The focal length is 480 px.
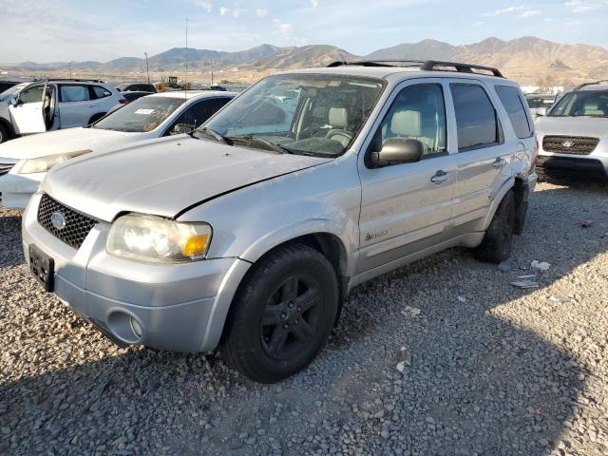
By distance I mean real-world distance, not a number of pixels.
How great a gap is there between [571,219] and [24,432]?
672 centimetres

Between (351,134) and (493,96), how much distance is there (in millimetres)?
2072

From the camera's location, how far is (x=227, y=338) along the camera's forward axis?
250 cm

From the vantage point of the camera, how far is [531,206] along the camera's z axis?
741 centimetres

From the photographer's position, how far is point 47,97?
9.44 m

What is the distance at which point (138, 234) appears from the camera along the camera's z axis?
235 centimetres

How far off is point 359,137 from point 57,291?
1985mm

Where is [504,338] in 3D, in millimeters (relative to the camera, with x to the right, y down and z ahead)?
(1413, 778, 3396)

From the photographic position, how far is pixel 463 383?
288 centimetres

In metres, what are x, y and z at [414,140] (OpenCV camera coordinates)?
(0.70, -0.56, 3.05)

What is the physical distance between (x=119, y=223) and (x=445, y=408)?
1.99 metres

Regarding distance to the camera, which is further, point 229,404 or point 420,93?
point 420,93

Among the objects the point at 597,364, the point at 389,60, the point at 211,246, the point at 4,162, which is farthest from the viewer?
the point at 4,162

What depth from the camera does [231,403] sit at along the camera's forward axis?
103 inches

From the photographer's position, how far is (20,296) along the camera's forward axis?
3664 millimetres

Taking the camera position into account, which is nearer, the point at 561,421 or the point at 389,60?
the point at 561,421

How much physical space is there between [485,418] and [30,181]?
4781mm

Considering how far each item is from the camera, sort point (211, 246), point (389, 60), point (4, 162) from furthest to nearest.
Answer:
point (4, 162) > point (389, 60) > point (211, 246)

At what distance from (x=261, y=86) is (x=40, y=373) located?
264 centimetres

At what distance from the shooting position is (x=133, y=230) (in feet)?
7.73

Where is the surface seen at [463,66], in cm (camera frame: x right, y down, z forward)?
(151, -153, 459)

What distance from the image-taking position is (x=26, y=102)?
1097 centimetres

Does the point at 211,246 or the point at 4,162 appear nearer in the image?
the point at 211,246
